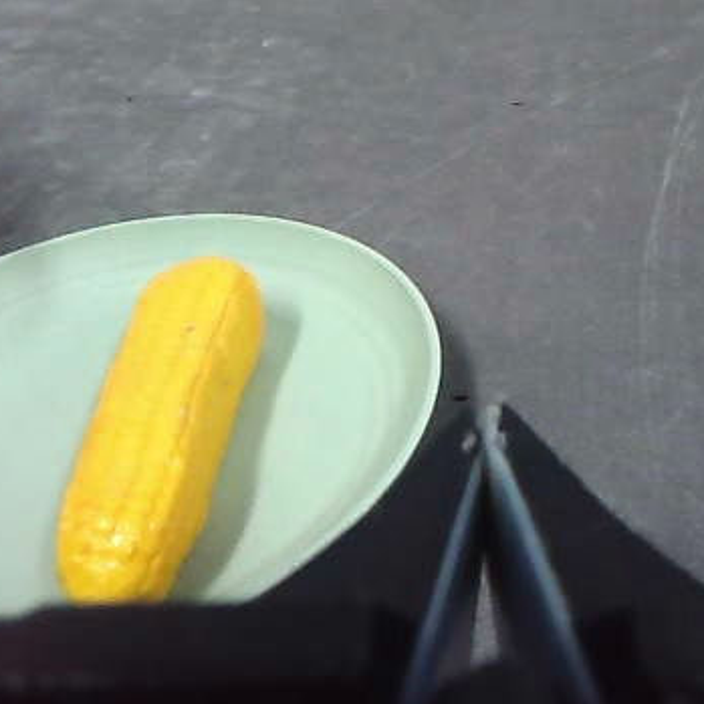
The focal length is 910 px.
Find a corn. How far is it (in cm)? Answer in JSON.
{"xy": [164, 422], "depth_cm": 25.3}
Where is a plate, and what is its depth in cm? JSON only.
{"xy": [352, 358], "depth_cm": 32.4}
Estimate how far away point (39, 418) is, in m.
0.31
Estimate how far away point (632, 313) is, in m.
0.35
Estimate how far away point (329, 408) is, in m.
0.31
